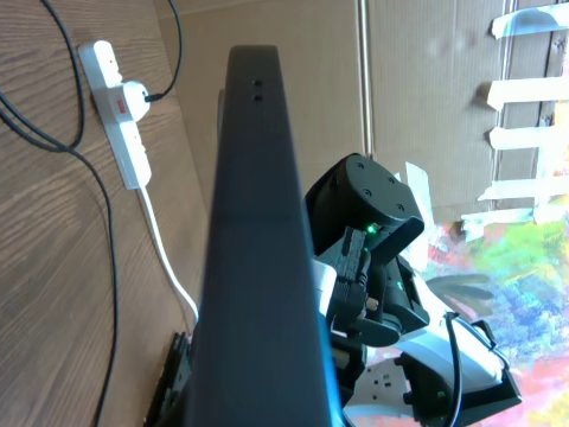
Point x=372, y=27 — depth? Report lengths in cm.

83.8cm.

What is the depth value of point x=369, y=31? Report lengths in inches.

33.1in.

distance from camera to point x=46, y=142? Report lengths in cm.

39.4cm.

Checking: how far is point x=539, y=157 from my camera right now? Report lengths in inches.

39.1in.

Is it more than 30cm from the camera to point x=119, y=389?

Yes.

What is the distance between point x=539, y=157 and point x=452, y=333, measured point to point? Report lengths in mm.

821mm.

